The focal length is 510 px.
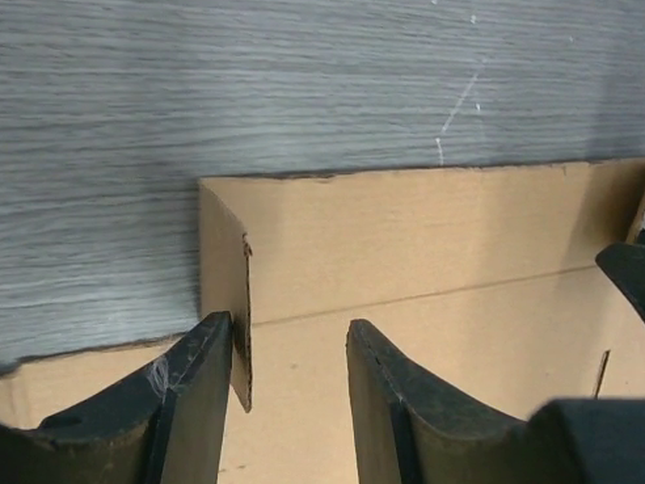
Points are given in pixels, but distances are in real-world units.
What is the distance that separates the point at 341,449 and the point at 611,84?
0.220 metres

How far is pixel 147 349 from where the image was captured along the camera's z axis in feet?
0.610

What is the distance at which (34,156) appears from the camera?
15.1 centimetres

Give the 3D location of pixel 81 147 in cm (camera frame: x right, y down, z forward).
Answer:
(-7.5, -3.0, 15.7)

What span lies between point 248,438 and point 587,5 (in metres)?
0.242

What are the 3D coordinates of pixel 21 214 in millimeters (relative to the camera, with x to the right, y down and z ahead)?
(-94, -9, 154)

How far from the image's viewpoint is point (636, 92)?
0.268 metres

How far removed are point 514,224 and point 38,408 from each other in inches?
8.48

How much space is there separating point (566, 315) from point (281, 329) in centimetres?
17.3

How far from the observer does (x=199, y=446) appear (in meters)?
0.100

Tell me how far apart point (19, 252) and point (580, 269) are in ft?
0.877

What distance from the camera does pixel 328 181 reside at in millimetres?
201

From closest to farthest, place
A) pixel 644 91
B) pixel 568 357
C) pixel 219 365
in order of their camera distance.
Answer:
1. pixel 219 365
2. pixel 644 91
3. pixel 568 357

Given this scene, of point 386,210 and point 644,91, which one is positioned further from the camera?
point 644,91

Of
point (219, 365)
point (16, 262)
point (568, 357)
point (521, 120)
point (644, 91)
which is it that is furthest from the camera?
point (568, 357)

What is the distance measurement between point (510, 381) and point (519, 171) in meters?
0.122

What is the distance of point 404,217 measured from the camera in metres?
0.221

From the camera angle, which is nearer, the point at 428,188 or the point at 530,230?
the point at 428,188

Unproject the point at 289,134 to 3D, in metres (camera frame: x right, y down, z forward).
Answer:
(-0.012, -0.039, 0.188)

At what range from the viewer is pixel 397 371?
0.098 meters

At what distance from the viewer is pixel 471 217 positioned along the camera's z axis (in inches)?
9.20

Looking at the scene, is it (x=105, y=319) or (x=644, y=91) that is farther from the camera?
(x=644, y=91)

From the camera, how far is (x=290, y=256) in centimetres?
20.3
